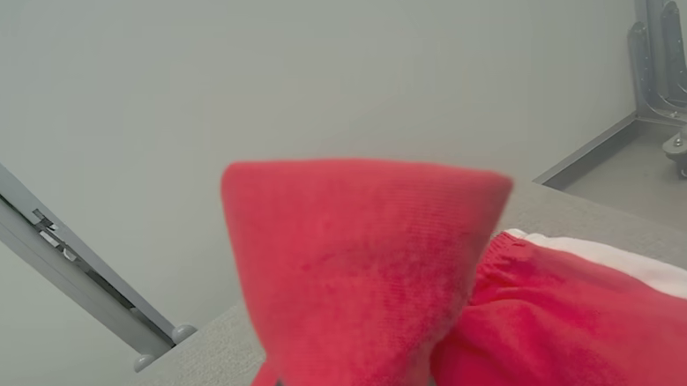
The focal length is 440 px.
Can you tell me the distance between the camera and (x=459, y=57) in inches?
27.64

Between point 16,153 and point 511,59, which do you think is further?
point 511,59

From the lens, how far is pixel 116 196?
0.61 meters

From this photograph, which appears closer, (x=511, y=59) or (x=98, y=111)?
(x=98, y=111)

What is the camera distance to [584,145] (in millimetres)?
805

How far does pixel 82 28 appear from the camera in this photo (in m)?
0.56

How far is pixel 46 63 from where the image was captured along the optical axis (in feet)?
1.81

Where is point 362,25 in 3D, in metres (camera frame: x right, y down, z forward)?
(0.027, -0.227, 0.651)

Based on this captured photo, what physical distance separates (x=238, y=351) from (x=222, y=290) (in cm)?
34.0

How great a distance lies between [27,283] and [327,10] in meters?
0.56

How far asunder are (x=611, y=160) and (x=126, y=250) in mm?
857

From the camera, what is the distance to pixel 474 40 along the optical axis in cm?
70.4

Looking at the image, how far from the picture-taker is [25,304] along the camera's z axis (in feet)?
1.96

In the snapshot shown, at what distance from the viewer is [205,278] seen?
2.209 ft

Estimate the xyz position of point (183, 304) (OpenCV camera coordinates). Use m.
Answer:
(-0.255, 0.176, 0.673)

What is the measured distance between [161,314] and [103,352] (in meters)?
0.11

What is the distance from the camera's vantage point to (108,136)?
0.59 meters

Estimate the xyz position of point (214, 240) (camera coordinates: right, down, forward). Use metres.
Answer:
(-0.196, 0.072, 0.661)

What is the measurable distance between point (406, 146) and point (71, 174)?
47.8cm

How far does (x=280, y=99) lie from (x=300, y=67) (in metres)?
0.05
